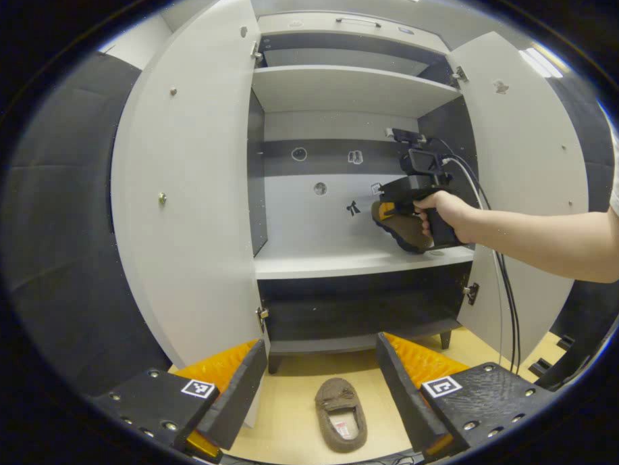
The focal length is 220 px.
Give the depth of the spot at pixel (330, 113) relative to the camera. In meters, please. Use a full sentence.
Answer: In camera coordinates, the spot at pixel (330, 113) has a depth of 0.512 m.
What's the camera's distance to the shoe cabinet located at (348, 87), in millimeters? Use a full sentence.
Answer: Measured from the camera, the shoe cabinet located at (348, 87) is 386 mm away.
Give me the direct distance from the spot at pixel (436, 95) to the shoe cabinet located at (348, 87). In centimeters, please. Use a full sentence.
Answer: From the spot at pixel (436, 95) to the shoe cabinet located at (348, 87) it is 22.1 cm.
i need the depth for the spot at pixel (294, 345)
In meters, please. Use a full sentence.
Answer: The spot at pixel (294, 345) appears at a camera distance of 0.382 m.
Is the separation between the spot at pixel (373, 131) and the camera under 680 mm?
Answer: Yep.
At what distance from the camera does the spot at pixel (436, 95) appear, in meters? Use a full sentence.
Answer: The spot at pixel (436, 95) appears at a camera distance of 0.353 m.
